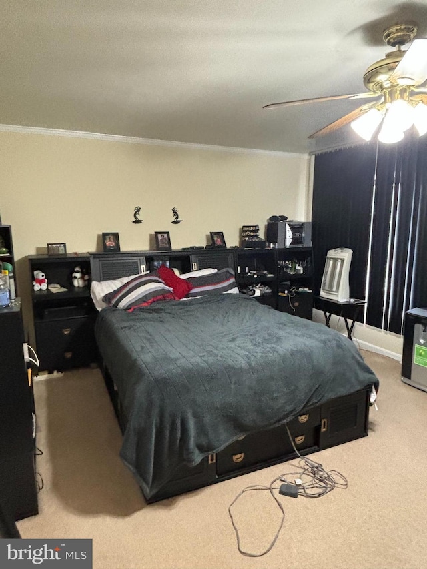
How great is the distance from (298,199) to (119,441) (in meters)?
3.83

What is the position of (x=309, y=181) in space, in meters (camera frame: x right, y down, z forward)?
(1.32, -1.41, 4.90)

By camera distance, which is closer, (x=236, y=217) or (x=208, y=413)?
(x=208, y=413)

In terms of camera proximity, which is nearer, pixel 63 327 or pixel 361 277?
pixel 63 327

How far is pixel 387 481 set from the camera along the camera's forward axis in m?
2.04

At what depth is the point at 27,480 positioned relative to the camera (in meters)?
1.79

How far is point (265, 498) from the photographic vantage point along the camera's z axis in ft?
6.31

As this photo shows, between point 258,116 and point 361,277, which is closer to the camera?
point 258,116

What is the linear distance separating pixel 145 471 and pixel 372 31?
8.03 ft

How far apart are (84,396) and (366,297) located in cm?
315

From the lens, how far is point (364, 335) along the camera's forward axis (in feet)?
13.7

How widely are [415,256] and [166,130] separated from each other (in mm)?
2756

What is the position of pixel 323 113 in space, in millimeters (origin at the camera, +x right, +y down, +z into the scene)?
(938, -1450, 3045)

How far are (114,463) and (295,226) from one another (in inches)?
135

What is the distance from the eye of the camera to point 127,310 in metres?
3.19

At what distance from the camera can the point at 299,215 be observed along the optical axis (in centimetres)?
500

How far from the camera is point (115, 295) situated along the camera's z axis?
334 centimetres

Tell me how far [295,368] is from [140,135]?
2.93 metres

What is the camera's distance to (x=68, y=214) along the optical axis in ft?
12.3

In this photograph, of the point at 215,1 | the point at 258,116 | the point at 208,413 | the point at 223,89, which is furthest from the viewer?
the point at 258,116

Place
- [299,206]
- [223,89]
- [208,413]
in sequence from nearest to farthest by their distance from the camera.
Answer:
[208,413] < [223,89] < [299,206]

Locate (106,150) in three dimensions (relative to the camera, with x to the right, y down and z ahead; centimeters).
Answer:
(-114, -142, 380)

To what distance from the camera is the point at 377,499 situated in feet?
6.26
